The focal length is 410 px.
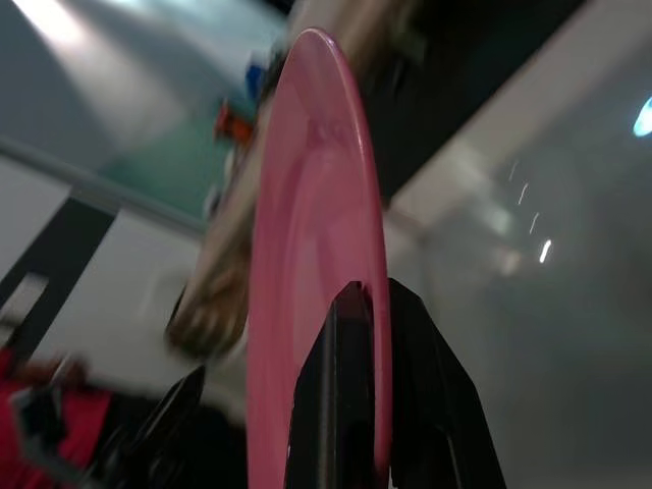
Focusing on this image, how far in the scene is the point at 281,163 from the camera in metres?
0.197

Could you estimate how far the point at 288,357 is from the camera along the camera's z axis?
7.74 inches

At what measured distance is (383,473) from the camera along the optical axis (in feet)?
0.203

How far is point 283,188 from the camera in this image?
20.3 centimetres

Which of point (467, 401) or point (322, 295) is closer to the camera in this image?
point (467, 401)

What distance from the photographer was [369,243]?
7.7 cm

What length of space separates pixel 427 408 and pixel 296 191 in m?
0.143

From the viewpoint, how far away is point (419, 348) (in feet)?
0.243

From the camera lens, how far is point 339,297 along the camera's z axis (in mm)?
91

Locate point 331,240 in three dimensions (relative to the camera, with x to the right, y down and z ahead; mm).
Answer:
(2, 1, 162)

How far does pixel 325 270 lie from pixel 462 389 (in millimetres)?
102

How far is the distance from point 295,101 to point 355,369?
0.406 ft

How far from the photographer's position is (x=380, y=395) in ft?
0.216

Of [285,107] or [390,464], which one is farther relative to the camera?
[285,107]

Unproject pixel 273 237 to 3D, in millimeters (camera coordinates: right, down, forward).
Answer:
(-28, 0, 217)
